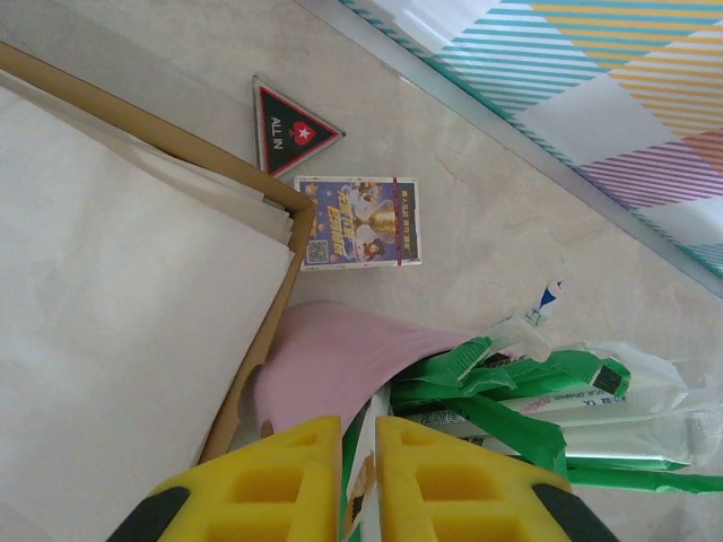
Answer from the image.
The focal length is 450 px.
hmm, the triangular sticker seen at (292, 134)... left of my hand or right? left
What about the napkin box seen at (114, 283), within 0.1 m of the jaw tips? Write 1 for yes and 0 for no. 0
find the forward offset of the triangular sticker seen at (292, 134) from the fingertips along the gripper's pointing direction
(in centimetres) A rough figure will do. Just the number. 23
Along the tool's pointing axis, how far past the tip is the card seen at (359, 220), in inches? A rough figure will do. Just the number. 8
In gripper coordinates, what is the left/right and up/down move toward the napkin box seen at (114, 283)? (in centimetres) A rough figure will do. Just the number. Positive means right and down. (-13, 3)
